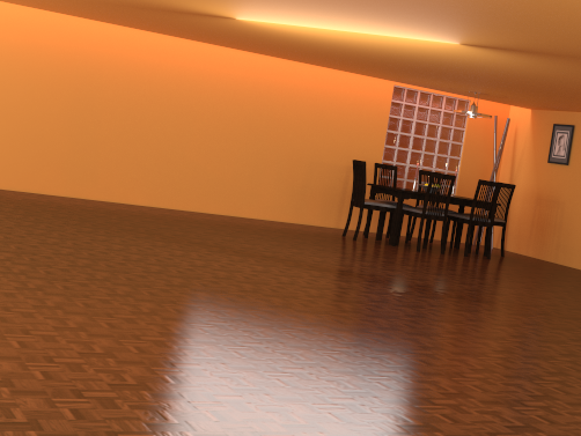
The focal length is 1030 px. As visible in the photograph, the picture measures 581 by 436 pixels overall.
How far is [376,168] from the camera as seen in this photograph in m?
11.1

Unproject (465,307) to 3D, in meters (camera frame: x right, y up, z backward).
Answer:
(1.11, -0.57, -6.47)

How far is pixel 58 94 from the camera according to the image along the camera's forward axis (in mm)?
10157

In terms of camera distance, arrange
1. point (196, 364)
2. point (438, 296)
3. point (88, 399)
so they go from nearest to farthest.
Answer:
point (88, 399) → point (196, 364) → point (438, 296)

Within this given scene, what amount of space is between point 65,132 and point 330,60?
268 centimetres

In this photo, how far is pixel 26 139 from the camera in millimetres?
10094

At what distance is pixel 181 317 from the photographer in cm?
470

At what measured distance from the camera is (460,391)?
156 inches

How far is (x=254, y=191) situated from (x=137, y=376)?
7.66 meters

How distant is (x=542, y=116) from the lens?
1177 cm

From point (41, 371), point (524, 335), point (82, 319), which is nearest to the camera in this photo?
point (41, 371)

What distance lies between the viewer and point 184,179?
35.4 feet

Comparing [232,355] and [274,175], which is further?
[274,175]

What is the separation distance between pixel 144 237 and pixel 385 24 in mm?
2462

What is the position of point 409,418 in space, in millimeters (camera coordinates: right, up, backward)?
(398, -668, -3444)

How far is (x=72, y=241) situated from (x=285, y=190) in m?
4.60

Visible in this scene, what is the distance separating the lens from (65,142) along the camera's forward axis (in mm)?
10253

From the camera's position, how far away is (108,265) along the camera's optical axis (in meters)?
6.01

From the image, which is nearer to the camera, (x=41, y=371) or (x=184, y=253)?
(x=41, y=371)

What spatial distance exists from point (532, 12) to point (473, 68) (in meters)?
3.29

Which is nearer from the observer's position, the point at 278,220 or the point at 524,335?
the point at 524,335

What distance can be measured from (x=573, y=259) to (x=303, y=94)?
3463 millimetres

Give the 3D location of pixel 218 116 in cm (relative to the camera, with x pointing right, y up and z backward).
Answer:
(-75, 107, -1084)
